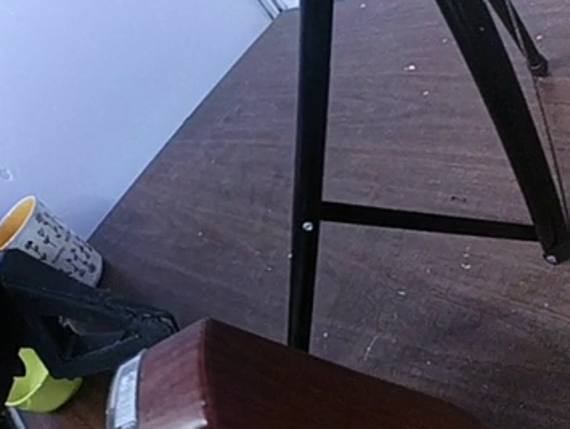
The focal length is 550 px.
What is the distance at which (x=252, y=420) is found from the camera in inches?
5.31

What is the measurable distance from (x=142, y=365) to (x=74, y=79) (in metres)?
0.68

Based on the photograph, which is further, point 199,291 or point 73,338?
point 199,291

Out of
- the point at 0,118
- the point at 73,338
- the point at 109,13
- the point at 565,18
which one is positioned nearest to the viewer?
the point at 73,338

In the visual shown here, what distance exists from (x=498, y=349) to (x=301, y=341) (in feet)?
0.38

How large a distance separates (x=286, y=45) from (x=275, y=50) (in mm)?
21

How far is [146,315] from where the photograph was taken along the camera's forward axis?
8.13 inches

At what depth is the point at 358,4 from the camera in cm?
72.1

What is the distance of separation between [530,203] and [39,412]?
18.51 inches

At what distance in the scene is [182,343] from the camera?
145 millimetres

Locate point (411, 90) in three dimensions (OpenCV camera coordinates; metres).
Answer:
(0.125, -0.120, 0.515)

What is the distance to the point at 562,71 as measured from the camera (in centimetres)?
40.8

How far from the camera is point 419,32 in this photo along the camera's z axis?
57.7cm

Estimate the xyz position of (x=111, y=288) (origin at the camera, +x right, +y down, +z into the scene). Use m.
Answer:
(-0.197, 0.085, 0.596)

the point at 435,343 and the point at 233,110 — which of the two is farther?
the point at 233,110

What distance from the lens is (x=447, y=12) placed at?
202 mm

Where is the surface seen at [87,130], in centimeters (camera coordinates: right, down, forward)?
(-28.6, -12.0, 74.8)

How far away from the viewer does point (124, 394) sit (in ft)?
0.46

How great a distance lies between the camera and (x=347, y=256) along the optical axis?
1.382ft

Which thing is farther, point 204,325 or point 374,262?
point 374,262

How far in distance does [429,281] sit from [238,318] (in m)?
0.17

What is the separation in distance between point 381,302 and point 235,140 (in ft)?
1.13

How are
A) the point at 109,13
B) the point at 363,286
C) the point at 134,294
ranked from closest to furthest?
the point at 363,286 < the point at 134,294 < the point at 109,13
